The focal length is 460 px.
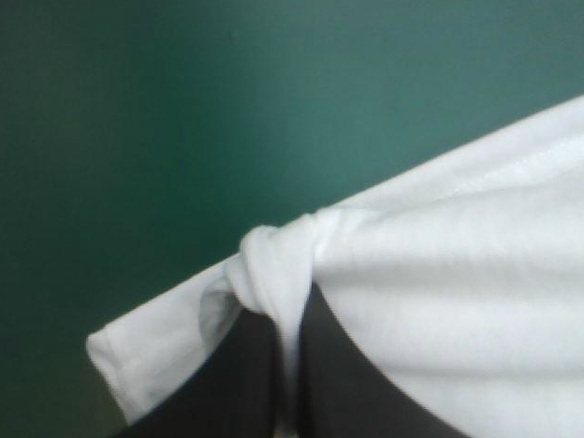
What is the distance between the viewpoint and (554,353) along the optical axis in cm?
13.1

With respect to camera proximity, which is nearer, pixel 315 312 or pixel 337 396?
pixel 337 396

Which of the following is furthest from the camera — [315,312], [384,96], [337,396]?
[384,96]

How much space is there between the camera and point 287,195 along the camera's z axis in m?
0.151

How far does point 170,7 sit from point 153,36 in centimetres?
1.2

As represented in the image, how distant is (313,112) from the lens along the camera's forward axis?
154mm

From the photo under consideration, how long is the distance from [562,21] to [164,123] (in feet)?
0.438

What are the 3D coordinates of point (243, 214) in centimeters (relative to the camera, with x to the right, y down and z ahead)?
(-1.6, -0.1, 15.2)

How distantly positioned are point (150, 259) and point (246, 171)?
0.043 metres

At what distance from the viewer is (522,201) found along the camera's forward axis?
13.3cm

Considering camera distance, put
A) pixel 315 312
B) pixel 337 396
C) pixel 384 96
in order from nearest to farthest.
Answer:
pixel 337 396, pixel 315 312, pixel 384 96

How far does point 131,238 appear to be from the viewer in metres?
0.156

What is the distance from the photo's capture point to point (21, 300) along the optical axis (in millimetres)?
159

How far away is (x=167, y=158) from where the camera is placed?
0.522 ft

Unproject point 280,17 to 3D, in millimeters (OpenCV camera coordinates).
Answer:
(-4, -69, 154)

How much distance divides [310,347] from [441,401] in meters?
0.068

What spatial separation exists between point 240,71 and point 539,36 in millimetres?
97

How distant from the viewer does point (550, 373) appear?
0.133 meters

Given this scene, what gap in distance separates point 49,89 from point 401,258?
13.6 centimetres

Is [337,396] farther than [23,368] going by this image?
No

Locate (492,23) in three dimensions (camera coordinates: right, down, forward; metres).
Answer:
(0.064, -0.063, 0.148)

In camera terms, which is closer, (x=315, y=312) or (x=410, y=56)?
(x=315, y=312)

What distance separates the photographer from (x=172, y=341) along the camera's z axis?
0.471ft
